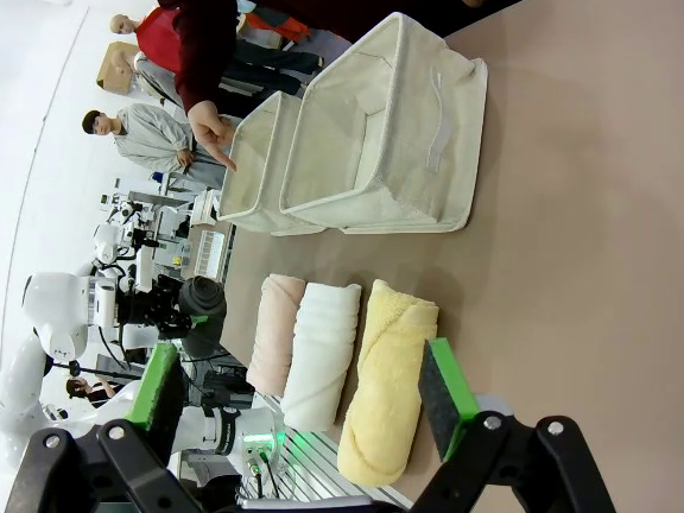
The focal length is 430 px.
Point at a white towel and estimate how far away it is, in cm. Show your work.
Pixel: (328, 314)
Edge pixels: (294, 351), (349, 361)
Apparent size = √((349 - 294)² + (361 - 351)²) = 56 px
Physical size ≈ 7.7 cm
Distance from the camera = focal length · physical size / apparent size = 430 · 7.7 / 56 = 59.1 cm
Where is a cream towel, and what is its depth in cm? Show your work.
Pixel: (280, 291)
Edge pixels: (263, 392), (285, 275)
Apparent size = √((285 - 263)² + (392 - 275)²) = 119 px
Physical size ≈ 21.4 cm
Distance from the camera = focal length · physical size / apparent size = 430 · 21.4 / 119 = 77.3 cm
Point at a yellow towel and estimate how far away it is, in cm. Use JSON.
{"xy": [384, 410], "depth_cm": 42.2}
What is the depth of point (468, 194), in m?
0.451
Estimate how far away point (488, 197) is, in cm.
43.6
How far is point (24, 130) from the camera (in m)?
4.293
